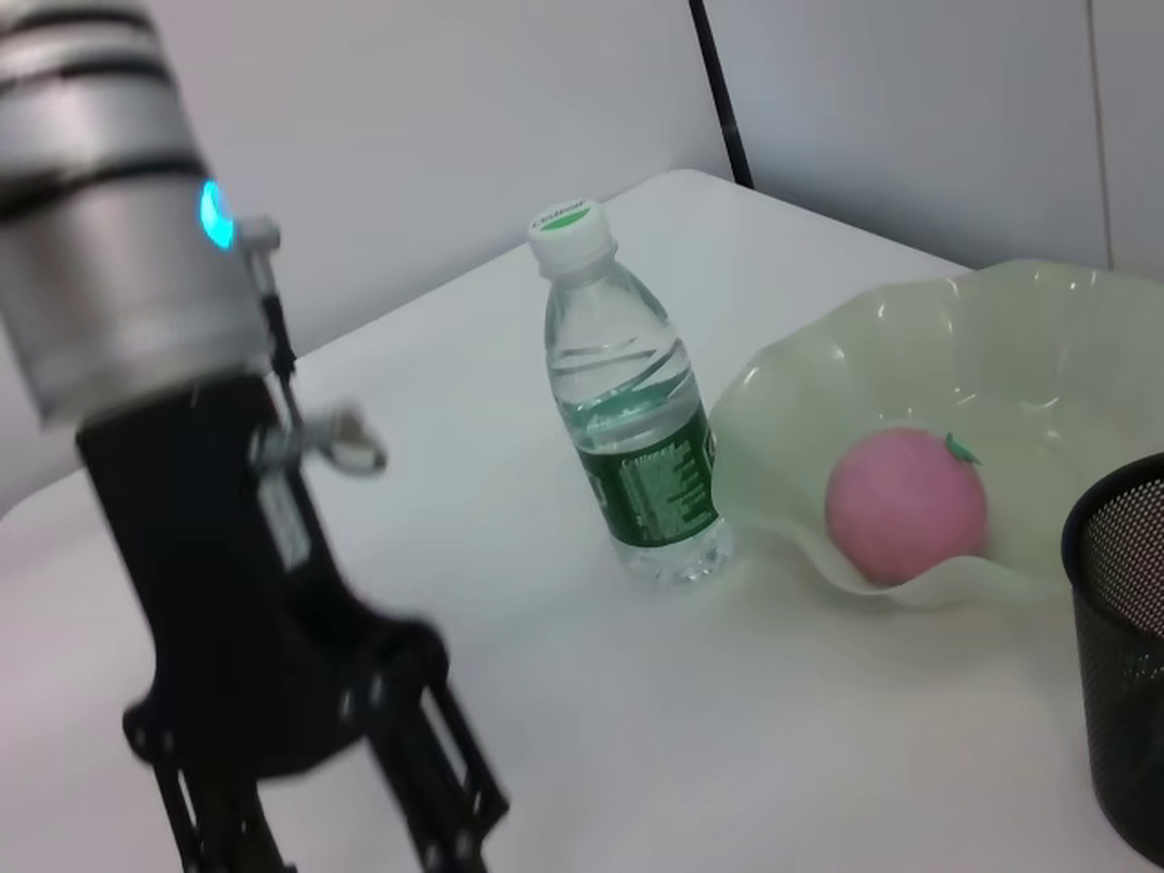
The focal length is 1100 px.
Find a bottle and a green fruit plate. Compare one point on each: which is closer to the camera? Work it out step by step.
Bottle: at (637, 428), depth: about 45.4 cm
Green fruit plate: at (1019, 337), depth: about 51.9 cm
Compare the depths: 45.4 < 51.9
Closer: bottle
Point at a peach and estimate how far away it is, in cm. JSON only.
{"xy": [906, 504], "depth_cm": 42.2}
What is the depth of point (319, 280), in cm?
85.0
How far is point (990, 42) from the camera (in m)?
0.566
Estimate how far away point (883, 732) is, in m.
0.405
